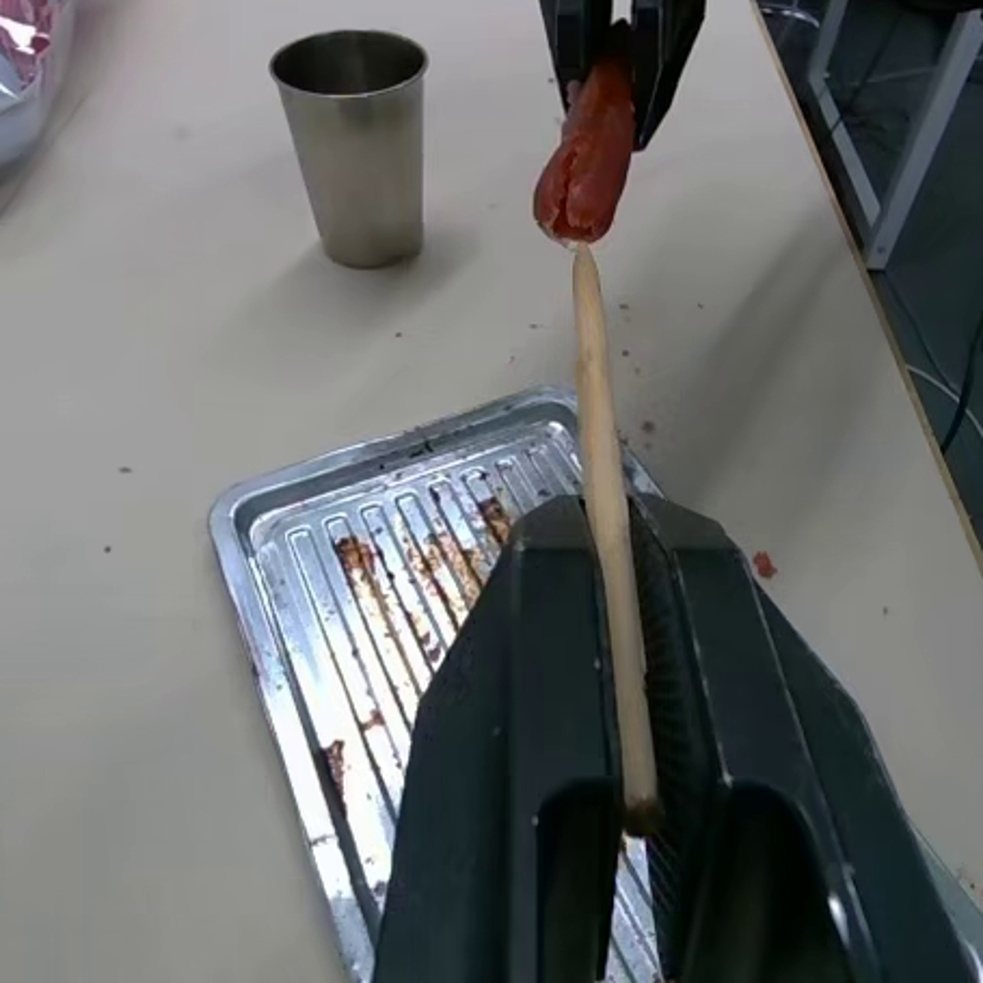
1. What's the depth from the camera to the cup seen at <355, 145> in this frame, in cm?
33.9 centimeters.
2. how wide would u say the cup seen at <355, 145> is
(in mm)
52 millimeters.
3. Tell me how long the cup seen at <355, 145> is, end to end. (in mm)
99 millimeters.
